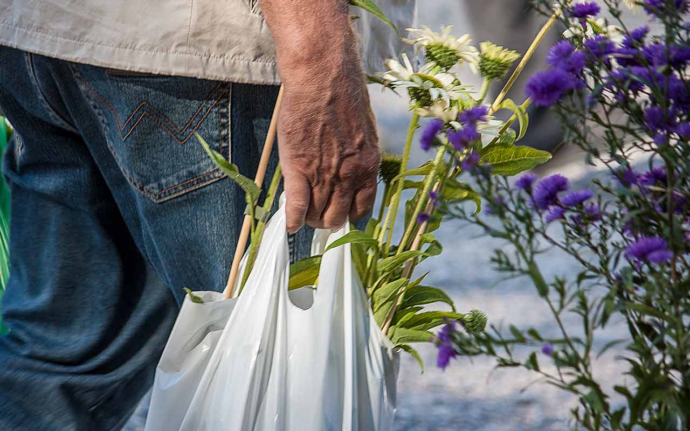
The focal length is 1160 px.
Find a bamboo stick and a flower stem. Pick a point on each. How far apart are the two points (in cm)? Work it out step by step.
Bamboo stick: pixel (258, 182), depth ≈ 111.6 cm
Flower stem: pixel (398, 189), depth ≈ 118.2 cm
Gap in the image plane ≈ 13.8 cm
Depth gap = 118.2 − 111.6 = 6.6 cm
Total distance = √(gap in the image plane² + depth gap²) = √(13.8² + 6.6²) = 15.3 cm
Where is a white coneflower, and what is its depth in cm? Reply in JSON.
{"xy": [423, 82], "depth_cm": 109.0}
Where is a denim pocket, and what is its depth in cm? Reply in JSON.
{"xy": [160, 127], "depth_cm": 116.1}
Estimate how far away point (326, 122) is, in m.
1.10
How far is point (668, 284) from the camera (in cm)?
78.5
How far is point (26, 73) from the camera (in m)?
1.22
